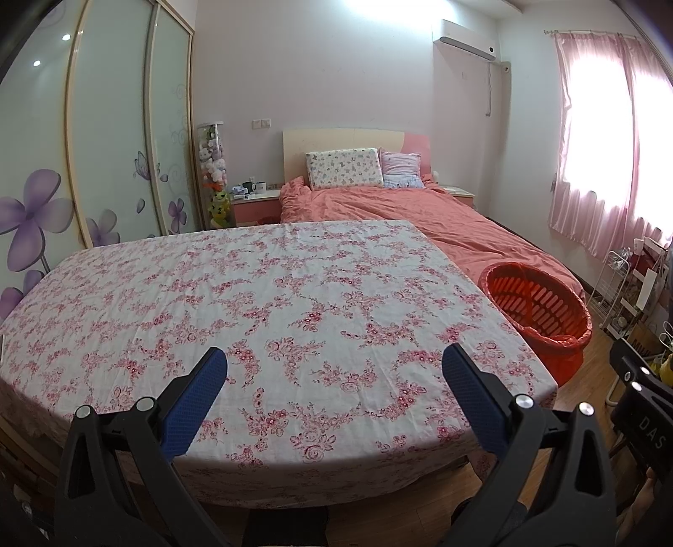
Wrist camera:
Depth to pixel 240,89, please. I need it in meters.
1.848 m.
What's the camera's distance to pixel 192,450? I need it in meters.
0.172 m.
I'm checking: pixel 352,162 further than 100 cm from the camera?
Yes.
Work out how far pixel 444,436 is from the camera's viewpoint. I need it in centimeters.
19.6 cm.
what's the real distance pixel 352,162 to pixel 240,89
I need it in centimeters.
129.9 cm.
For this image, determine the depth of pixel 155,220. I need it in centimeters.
145.2 cm.
